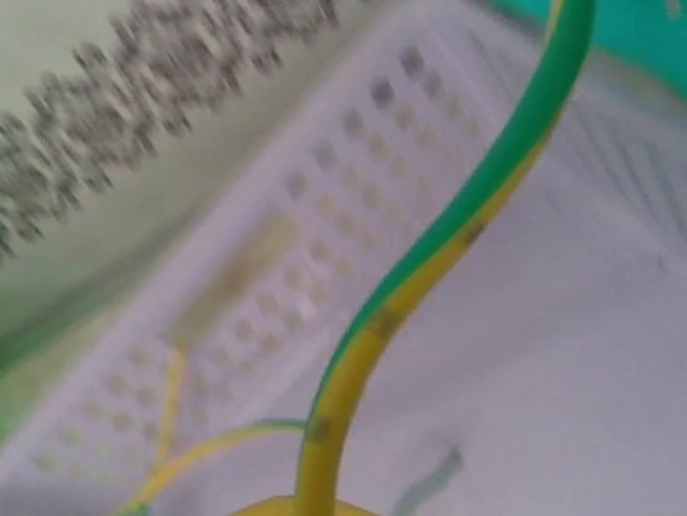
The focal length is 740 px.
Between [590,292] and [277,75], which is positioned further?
[277,75]

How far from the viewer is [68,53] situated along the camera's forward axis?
330mm

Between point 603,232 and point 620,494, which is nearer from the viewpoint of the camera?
point 620,494

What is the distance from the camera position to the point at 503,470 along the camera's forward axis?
0.252 metres

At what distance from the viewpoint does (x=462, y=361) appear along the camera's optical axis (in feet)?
0.908

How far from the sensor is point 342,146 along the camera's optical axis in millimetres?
267

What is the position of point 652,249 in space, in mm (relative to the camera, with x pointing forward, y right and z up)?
(254, 104, 3)

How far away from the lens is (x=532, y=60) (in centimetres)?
21.7

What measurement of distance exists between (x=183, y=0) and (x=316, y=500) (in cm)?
30.0

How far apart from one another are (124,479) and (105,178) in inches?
6.62

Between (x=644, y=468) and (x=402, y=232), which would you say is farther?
(x=402, y=232)

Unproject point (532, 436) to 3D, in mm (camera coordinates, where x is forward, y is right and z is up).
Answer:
(251, 64, -60)

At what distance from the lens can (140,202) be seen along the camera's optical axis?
41.7cm

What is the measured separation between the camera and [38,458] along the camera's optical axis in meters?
0.279

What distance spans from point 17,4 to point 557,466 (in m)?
0.281

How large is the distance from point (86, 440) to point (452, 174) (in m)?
0.180

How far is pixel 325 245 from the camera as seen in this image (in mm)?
290
